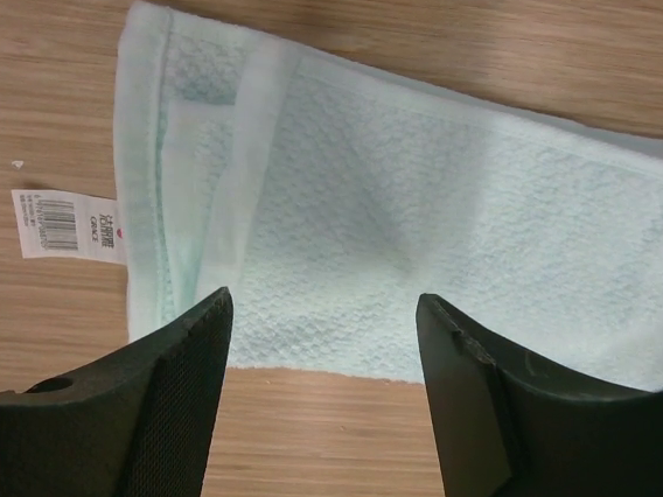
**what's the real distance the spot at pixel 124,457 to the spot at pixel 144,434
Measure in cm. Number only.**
0.7

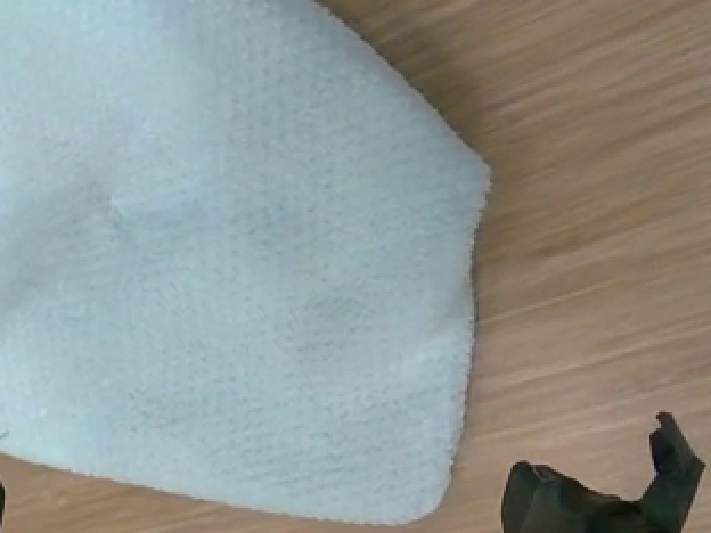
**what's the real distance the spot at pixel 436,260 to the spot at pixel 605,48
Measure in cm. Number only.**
7.2

